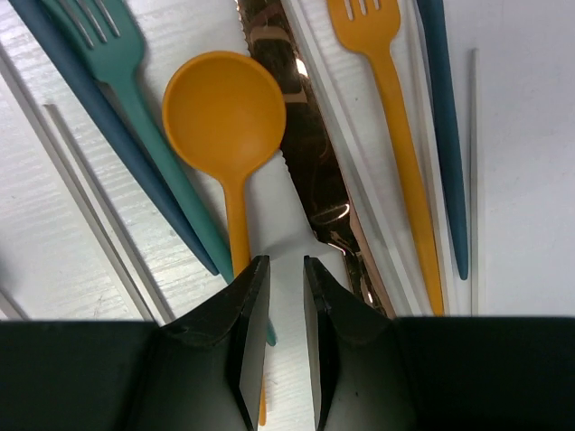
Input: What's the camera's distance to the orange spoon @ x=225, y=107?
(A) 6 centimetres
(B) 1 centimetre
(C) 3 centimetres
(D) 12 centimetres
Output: (D)
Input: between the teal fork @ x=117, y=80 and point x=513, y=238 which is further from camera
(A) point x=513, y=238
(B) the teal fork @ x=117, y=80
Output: (A)
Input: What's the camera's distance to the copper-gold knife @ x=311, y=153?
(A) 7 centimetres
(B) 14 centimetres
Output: (B)
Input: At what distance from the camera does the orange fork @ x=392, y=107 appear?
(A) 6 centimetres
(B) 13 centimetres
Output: (B)
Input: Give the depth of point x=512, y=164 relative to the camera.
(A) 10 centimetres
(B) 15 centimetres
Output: (B)
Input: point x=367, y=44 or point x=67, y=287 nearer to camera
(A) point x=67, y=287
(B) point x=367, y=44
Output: (B)
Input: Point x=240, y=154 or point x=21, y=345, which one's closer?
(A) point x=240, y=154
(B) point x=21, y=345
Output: (B)
